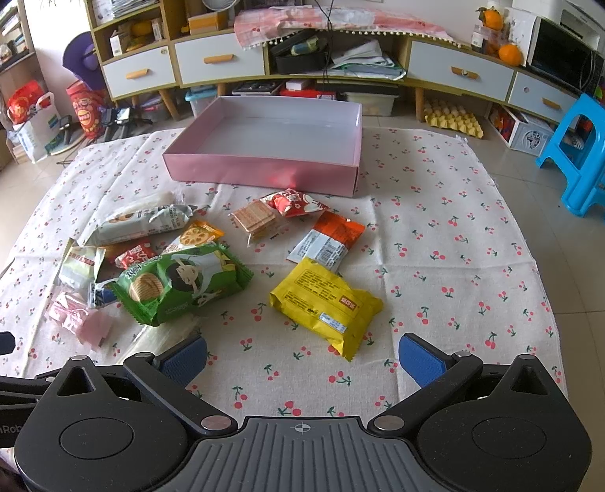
From the camera, how far is the yellow packet at pixel (326, 305)? No need to be exact.
24 centimetres.
Roughly how far is the yellow packet at pixel (326, 305) from the pink box at pixel (263, 171) in the actual scene? No need to be exact.
19 centimetres.
How far off is the orange-and-white sachet at pixel (330, 240) from pixel (414, 348)? No need to be exact.
19 centimetres.
The orange-and-white sachet at pixel (330, 240) — depth? No need to be exact.
30 centimetres.
Work out how far pixel (391, 182) is from the camera's viewpoint. No need to be exact.
38 centimetres.
Any idea how far the green chip bag at pixel (180, 284) is from pixel (384, 151)? No need to be exact.
35 centimetres.
Tell me how far into the scene pixel (367, 67) sits, measured from the camera. No need to be exact.
97 centimetres.
